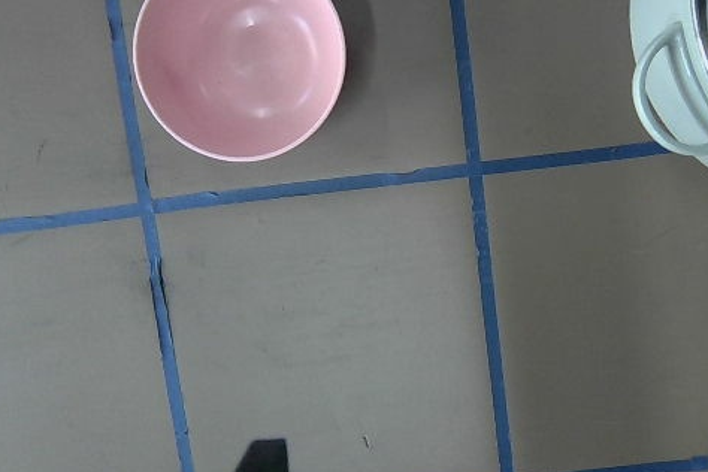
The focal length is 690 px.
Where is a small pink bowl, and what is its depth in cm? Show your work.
Position in the image: (239, 38)
Edge pixels: (133, 53), (344, 53)
Size in the image = 344 - 133 = 211 px
Real size ≈ 13.3 cm
Distance = focal length * real size / size in the image = 690 * 13.3 / 211 = 43.5 cm
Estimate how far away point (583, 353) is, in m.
0.51
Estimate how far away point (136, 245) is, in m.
0.51
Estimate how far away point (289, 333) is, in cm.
51.0
